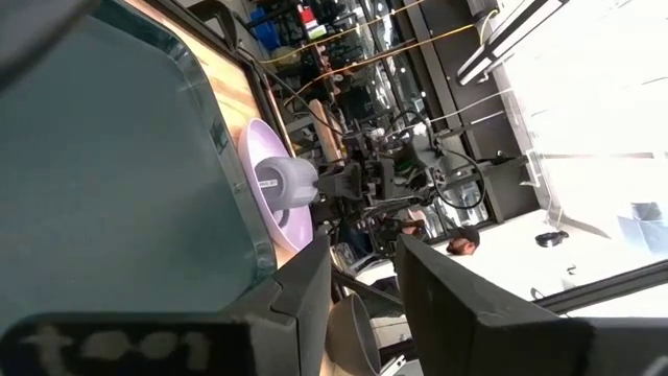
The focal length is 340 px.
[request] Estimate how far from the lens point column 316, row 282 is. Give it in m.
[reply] 0.07
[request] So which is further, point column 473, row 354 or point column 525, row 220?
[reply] point column 525, row 220
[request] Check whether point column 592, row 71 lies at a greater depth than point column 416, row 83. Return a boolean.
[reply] False
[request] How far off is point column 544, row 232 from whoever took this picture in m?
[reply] 4.05
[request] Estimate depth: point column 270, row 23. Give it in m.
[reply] 4.37
